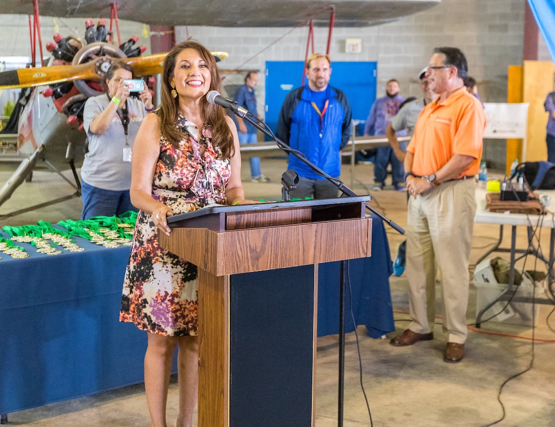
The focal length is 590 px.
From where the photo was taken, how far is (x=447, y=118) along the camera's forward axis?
3010mm

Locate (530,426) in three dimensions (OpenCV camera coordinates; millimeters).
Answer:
(1031, 868, 2420)

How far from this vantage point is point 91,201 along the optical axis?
3.22 meters

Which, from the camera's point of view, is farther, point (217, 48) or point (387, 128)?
point (217, 48)

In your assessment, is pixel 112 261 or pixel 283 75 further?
pixel 283 75

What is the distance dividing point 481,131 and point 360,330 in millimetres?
1366

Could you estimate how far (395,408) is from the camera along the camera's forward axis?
258cm

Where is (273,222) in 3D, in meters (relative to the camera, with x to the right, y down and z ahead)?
(-0.01, 0.02, 1.51)

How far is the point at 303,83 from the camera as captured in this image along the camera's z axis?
5441mm

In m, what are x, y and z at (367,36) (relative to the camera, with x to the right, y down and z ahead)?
(1.87, -3.66, 12.30)

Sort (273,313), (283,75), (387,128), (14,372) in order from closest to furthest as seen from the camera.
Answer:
(273,313) < (14,372) < (387,128) < (283,75)

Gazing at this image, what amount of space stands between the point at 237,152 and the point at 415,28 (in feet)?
36.6

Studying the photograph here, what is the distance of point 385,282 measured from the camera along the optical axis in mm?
3232

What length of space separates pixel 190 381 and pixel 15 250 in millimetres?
907

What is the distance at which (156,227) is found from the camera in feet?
6.00

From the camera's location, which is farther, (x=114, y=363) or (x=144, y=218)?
(x=114, y=363)

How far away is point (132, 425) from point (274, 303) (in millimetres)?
1173

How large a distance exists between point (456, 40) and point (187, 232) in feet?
38.3

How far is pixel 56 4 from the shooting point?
4.64 metres

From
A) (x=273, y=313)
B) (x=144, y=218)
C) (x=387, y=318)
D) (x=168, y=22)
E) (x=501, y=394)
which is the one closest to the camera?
(x=273, y=313)

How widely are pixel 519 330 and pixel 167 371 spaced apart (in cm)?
248

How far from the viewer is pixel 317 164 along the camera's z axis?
3996 millimetres

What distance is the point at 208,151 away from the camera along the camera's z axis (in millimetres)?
1845
